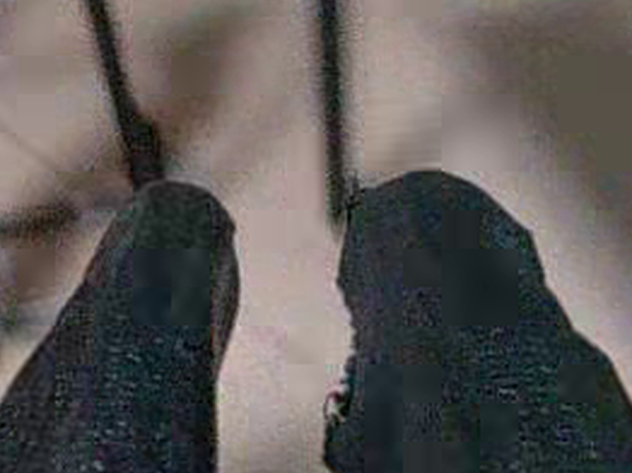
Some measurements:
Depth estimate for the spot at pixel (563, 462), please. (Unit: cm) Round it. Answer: 7cm, roughly.
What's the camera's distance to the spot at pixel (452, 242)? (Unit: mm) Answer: Roughly 86mm from the viewpoint.
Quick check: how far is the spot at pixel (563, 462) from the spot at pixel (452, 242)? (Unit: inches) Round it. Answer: Roughly 1in in a straight line.
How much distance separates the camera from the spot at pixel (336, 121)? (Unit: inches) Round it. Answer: Somewhere near 36in.
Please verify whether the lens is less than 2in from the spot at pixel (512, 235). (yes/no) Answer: no
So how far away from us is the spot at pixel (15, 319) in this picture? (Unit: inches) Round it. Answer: I'd estimate 38in.
